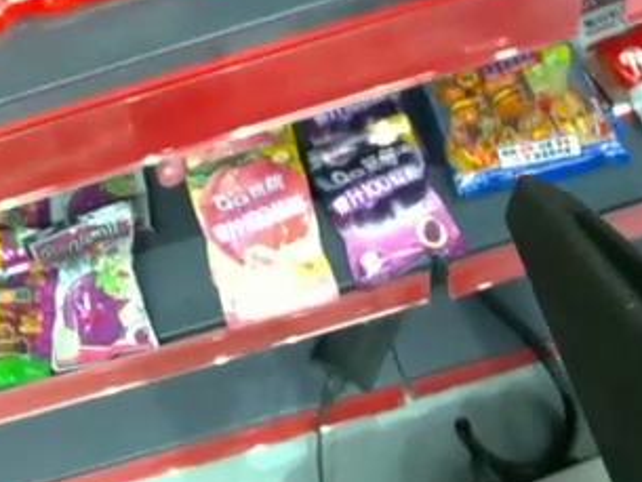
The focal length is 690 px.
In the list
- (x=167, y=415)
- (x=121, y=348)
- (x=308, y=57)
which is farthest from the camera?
(x=167, y=415)

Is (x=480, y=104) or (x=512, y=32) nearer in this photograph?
(x=512, y=32)

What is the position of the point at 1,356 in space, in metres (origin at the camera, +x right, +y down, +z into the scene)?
(-0.307, 0.113, 0.622)

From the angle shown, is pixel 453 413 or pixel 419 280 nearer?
pixel 419 280

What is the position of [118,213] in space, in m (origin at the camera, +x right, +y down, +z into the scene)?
(-0.200, -0.026, 0.662)

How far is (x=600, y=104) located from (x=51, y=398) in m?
0.617

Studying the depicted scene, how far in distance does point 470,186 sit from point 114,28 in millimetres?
468

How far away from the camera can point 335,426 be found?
105.0cm

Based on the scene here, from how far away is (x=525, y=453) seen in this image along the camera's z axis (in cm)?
107.9

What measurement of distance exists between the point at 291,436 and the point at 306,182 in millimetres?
497

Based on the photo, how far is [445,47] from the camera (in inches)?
12.37

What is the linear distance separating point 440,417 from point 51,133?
90.6cm

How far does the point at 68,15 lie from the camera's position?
290mm

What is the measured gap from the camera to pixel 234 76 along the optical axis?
29.0cm

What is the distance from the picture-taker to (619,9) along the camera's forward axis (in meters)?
0.331

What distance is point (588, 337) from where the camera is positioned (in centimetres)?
11.3

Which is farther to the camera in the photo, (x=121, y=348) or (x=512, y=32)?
(x=121, y=348)

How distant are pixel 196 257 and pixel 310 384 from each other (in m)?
0.403

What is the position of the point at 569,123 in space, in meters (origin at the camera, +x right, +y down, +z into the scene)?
(0.233, -0.113, 0.710)

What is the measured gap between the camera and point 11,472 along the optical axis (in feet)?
3.139

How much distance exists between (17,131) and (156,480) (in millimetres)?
858

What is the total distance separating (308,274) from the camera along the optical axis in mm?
671

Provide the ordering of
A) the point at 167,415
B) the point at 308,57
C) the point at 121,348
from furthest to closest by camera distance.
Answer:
the point at 167,415
the point at 121,348
the point at 308,57
